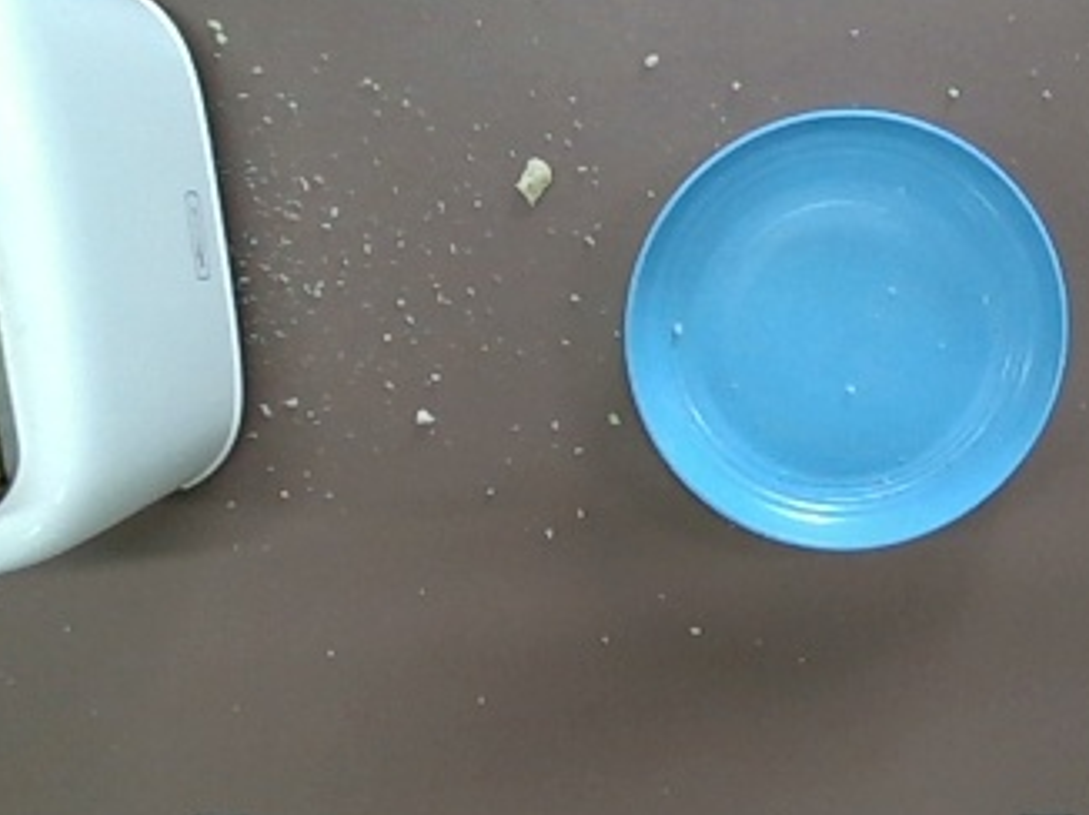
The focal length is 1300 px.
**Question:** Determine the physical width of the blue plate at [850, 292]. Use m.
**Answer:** 0.197

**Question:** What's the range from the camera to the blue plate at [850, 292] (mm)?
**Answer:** 592

